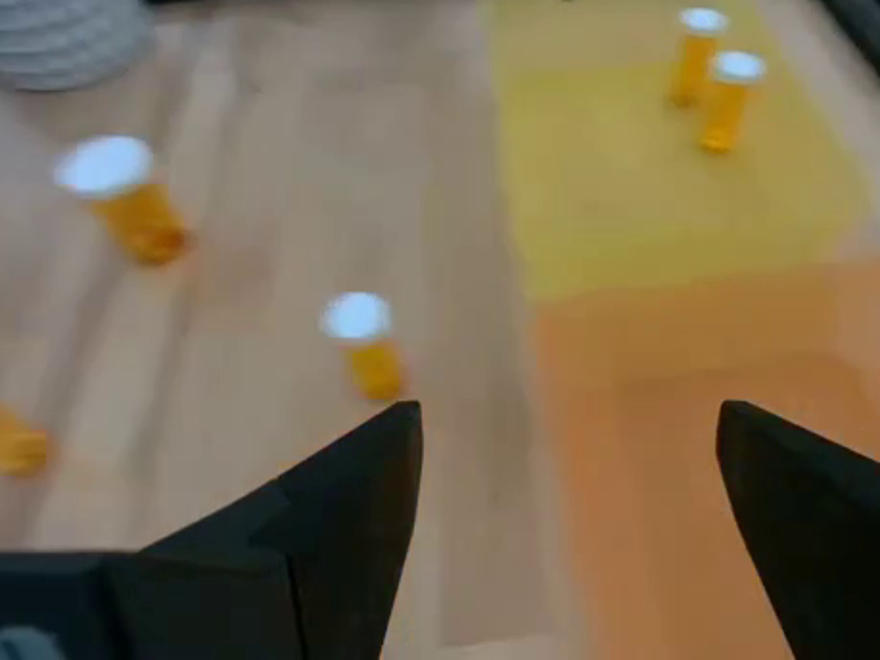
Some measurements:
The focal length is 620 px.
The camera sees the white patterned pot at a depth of 452 millimetres.
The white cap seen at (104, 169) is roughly 51 millimetres across.
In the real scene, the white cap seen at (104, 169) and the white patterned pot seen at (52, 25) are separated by 213 millimetres, point to point.
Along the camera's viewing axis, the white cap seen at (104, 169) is 334 millimetres out.
